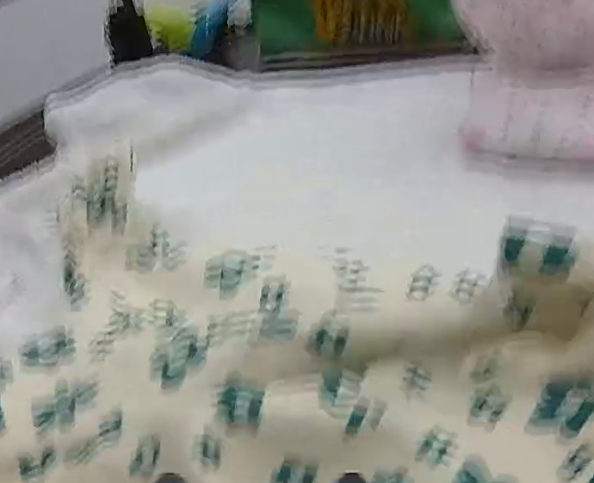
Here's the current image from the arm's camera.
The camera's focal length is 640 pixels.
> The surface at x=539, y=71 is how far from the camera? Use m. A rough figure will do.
I'd estimate 0.45 meters.
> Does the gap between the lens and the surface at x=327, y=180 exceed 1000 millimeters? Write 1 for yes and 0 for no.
0
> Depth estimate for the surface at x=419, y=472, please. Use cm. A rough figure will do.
That's 20 centimeters.
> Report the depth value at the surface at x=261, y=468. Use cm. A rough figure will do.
Somewhere near 21 centimeters.
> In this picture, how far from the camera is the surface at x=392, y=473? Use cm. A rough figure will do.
I'd say 20 centimeters.
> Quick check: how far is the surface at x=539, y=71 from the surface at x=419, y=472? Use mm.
approx 353 millimeters
